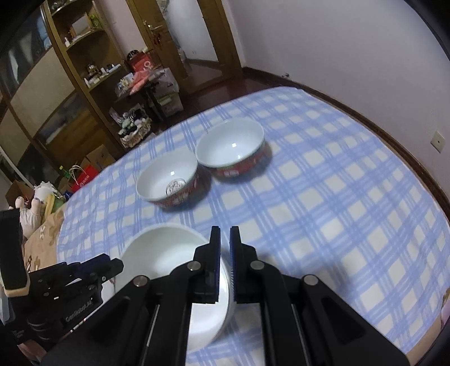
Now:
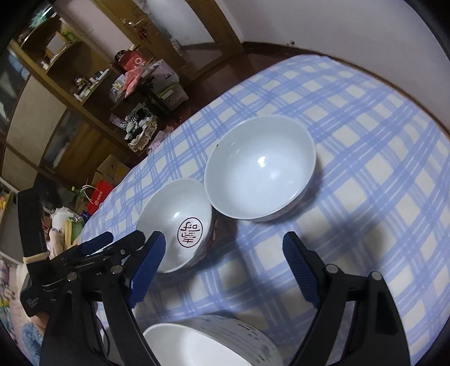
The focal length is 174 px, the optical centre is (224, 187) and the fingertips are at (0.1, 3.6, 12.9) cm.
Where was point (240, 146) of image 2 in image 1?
[222, 135]
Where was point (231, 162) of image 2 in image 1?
[214, 144]
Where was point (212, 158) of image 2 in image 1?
[203, 139]
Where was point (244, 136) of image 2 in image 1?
[226, 130]
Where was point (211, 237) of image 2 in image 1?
[193, 184]
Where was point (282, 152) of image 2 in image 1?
[247, 141]
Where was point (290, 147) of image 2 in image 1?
[252, 138]
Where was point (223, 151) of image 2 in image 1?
[210, 137]
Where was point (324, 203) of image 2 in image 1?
[270, 172]
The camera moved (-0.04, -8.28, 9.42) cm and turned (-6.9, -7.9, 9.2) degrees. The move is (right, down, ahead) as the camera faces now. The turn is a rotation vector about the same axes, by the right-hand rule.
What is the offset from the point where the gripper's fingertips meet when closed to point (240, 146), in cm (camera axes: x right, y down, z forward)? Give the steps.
Match in image 1: (222, 135)
Lens distortion: small
Corrected for the turn = (222, 135) rotated by (6.9, 7.9, -9.2) degrees = (236, 110)
Shift in y = 110 - 146 = -36 px
Pixels from centre = 110 - 187 = -77 px
Depth = (focal length · move down - pixels from centre · move ahead) / shift = (174 · (-8.28) - (-77) · 9.42) / (-36) = (-1440.72 - (-725.34)) / (-36) = -715.38 / (-36) = 19.9 cm
Right of the camera = (x - centre x) · depth / focal length = (240 - 224) · 19.9 / 174 = 1.8 cm
Down from the camera = (y - centre y) · depth / focal length = (146 - 187) · 19.9 / 174 = -4.7 cm
From the fingertips = (right, down, depth) - fingertips = (1.8, -4.7, 19.9) - (0.1, 3.6, 12.9) = (1.7, -8.3, 7.0) cm
If I closed now, would that point be between the fingertips? no
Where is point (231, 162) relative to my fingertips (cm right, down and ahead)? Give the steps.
Match in image 1: (214, 144)
Lens distortion: small
Corrected for the turn = (214, 144) rotated by (6.9, 7.9, -9.2) degrees = (229, 121)
Shift in y = 121 - 162 = -41 px
Pixels from centre = 121 - 187 = -66 px
Depth = (focal length · move down - pixels from centre · move ahead) / shift = (174 · (-8.28) - (-66) · 9.42) / (-41) = (-1440.72 - (-621.72)) / (-41) = -819 / (-41) = 20.0 cm
Right of the camera = (x - centre x) · depth / focal length = (231 - 224) · 20.0 / 174 = 0.8 cm
Down from the camera = (y - centre y) · depth / focal length = (162 - 187) · 20.0 / 174 = -2.9 cm
From the fingertips = (right, down, depth) - fingertips = (0.8, -2.9, 20.0) - (0.1, 3.6, 12.9) = (0.7, -6.5, 7.1) cm
If I closed now, would that point be between the fingertips? no
